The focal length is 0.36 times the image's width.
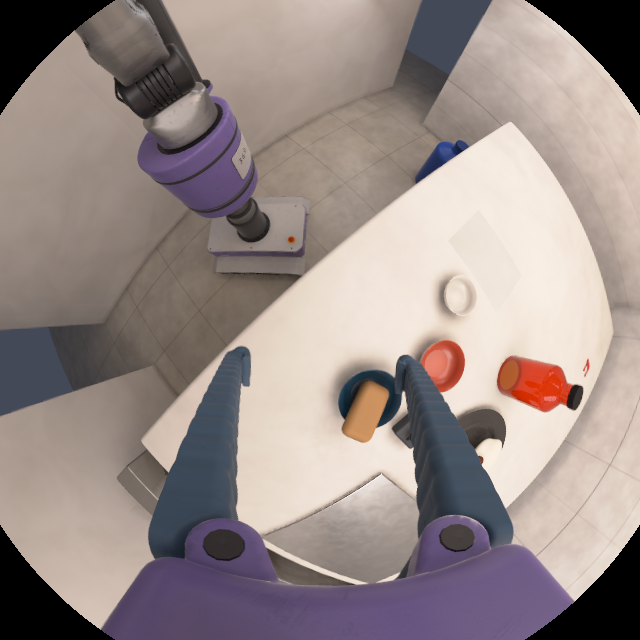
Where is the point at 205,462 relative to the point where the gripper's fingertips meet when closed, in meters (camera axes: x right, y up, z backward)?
(-0.046, 0.014, 0.232)

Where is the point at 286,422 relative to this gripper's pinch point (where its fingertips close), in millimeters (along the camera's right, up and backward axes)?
(-96, -216, -284)

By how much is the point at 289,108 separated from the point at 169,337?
6.179 feet

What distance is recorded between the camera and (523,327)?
0.577 meters

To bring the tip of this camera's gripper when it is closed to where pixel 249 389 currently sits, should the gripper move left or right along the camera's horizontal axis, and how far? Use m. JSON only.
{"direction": "left", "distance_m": 0.194}

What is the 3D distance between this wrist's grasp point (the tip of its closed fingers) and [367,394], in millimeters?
266

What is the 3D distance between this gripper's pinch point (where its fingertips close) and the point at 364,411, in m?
0.266

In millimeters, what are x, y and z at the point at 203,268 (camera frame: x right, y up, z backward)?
(-804, 355, -1414)

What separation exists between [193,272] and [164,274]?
27.3 centimetres

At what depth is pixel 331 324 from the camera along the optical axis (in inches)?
22.56

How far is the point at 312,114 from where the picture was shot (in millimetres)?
1318

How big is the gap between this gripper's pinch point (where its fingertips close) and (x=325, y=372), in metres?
0.289

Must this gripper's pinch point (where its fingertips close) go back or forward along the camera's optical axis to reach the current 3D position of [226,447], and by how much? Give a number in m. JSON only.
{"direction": "back", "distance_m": 0.219}

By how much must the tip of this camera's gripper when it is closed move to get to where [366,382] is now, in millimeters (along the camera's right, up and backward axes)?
(107, -86, -235)

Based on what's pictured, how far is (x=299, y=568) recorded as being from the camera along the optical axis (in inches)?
24.70

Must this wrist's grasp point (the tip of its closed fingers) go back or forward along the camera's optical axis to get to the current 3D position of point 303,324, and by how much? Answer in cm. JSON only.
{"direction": "forward", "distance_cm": 27.7}

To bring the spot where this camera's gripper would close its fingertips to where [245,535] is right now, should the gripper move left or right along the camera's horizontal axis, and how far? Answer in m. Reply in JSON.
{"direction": "left", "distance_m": 0.021}

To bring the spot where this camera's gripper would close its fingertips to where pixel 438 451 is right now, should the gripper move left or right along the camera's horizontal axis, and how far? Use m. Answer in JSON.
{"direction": "right", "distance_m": 0.045}

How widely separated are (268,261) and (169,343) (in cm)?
96.6

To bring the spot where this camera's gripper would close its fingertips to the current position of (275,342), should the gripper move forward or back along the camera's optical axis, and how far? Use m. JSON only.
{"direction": "forward", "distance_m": 0.278}
